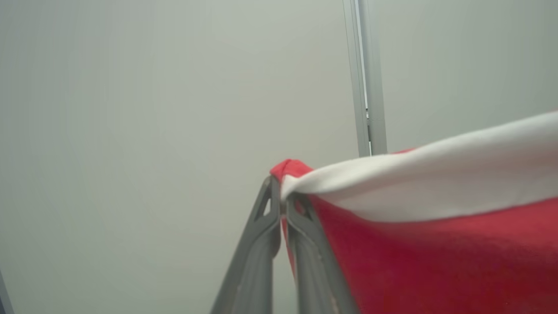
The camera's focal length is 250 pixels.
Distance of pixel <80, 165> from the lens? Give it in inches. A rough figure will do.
22
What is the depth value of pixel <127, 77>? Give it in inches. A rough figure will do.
22
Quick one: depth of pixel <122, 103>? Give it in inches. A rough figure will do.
22
